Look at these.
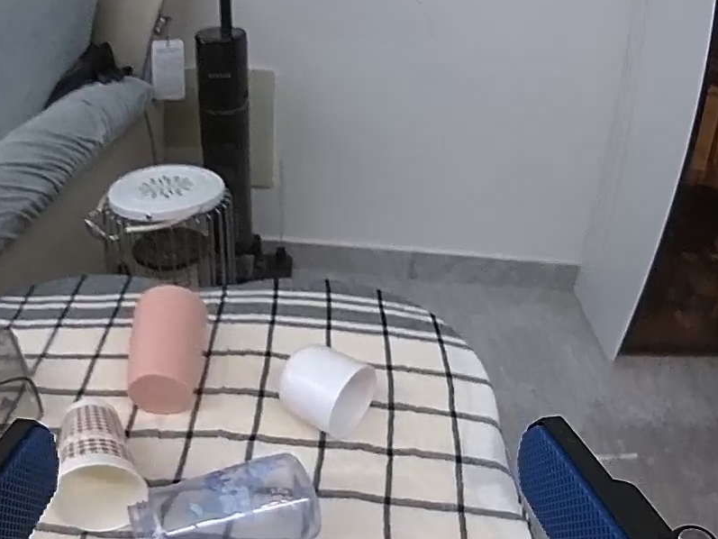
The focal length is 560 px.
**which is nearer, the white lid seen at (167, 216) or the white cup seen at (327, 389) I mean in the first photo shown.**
white cup

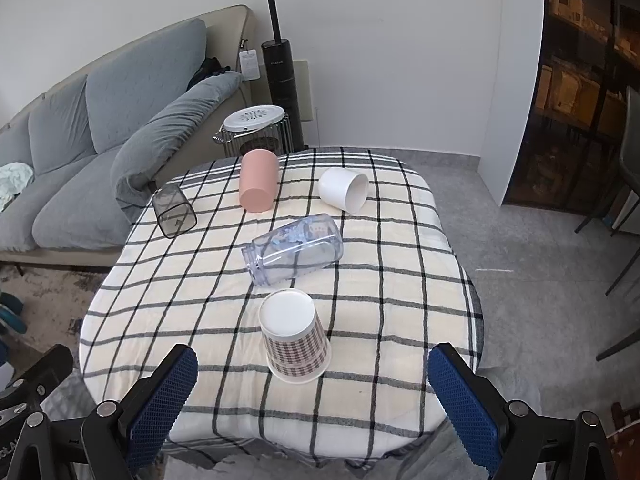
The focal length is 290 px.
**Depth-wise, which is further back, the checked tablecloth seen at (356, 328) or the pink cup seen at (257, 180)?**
pink cup

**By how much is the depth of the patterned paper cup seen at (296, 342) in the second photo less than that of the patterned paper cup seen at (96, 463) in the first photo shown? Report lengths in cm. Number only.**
10.5

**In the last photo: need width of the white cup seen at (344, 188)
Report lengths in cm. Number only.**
8.6

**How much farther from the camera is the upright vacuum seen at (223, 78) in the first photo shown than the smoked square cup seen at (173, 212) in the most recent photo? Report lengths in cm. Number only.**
62.9

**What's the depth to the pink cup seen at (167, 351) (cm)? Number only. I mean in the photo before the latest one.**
48.7

